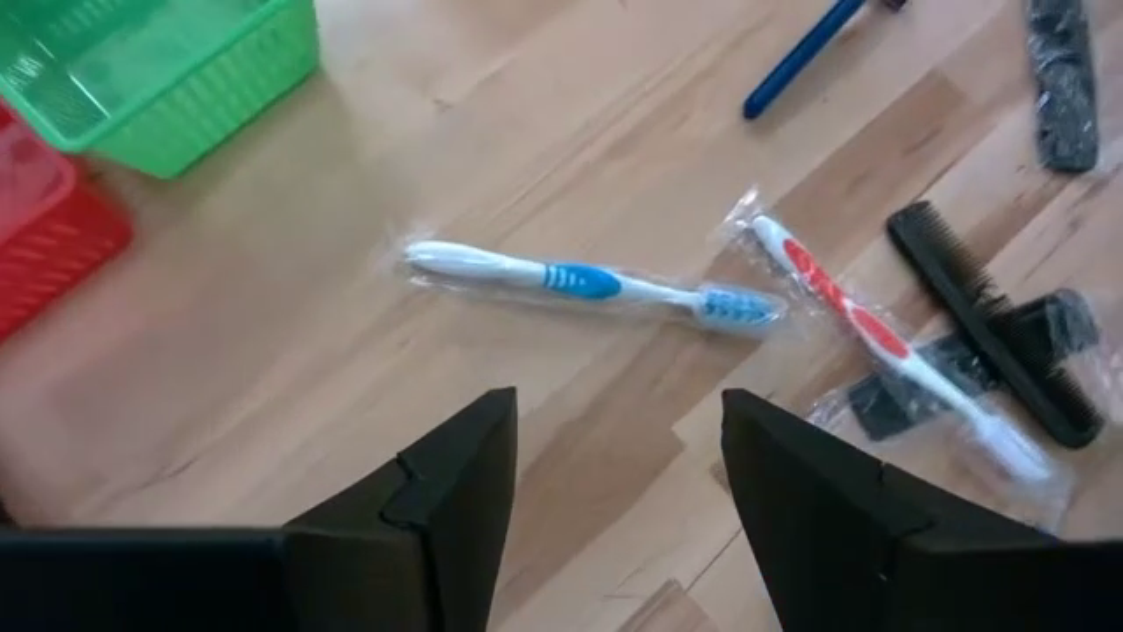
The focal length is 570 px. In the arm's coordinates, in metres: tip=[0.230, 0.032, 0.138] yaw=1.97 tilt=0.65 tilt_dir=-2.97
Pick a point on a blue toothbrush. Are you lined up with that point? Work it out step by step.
Blue toothbrush: at (588, 283)
Spot straight below the gripper: (536, 457)
Gap right in the image ≈ 0.019 m
Gap up in the image ≈ 0.071 m
Image right, in the arm's axes = (cos(yaw), sin(yaw)) = (cos(1.97), sin(1.97)) = (-0.389, 0.921)
Image up, in the arm's axes = (-sin(yaw), cos(yaw)) = (-0.921, -0.389)
Move = gap right × image right + gap up × image up = 0.019 × (-0.389, 0.921) + 0.071 × (-0.921, -0.389) = (-0.073, -0.010) m
Target = tip + move = (0.230, 0.032) + (-0.073, -0.010) = (0.157, 0.022) m
Length of the move = √((-0.073)² + (-0.010)²) = 0.074 m
Lined up (within 0.02 m)? 0.074 ≥ 0.02, so no
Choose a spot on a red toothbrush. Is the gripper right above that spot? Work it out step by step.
Red toothbrush: at (850, 316)
Spot straight below the gripper: (536, 457)
Gap right in the image ≈ 0.137 m
Gap up in the image ≈ 0.059 m
Image right, in the arm's axes = (cos(yaw), sin(yaw)) = (cos(1.97), sin(1.97)) = (-0.389, 0.921)
Image up, in the arm's axes = (-sin(yaw), cos(yaw)) = (-0.921, -0.389)
Move = gap right × image right + gap up × image up = 0.137 × (-0.389, 0.921) + 0.059 × (-0.921, -0.389) = (-0.108, 0.103) m
Target = tip + move = (0.230, 0.032) + (-0.108, 0.103) = (0.122, 0.135) m
Length of the move = √((-0.108)² + 0.103²) = 0.149 m
Lined up (within 0.02 m)? 0.149 ≥ 0.02, so no
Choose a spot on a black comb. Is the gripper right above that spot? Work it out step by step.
Black comb: at (983, 316)
Spot straight below the gripper: (536, 457)
Gap right in the image ≈ 0.203 m
Gap up in the image ≈ 0.061 m
Image right, in the arm's axes = (cos(yaw), sin(yaw)) = (cos(1.97), sin(1.97)) = (-0.389, 0.921)
Image up, in the arm's axes = (-sin(yaw), cos(yaw)) = (-0.921, -0.389)
Move = gap right × image right + gap up × image up = 0.203 × (-0.389, 0.921) + 0.061 × (-0.921, -0.389) = (-0.135, 0.163) m
Target = tip + move = (0.230, 0.032) + (-0.135, 0.163) = (0.095, 0.195) m
Length of the move = √((-0.135)² + 0.163²) = 0.212 m
Lined up (within 0.02 m)? 0.212 ≥ 0.02, so no
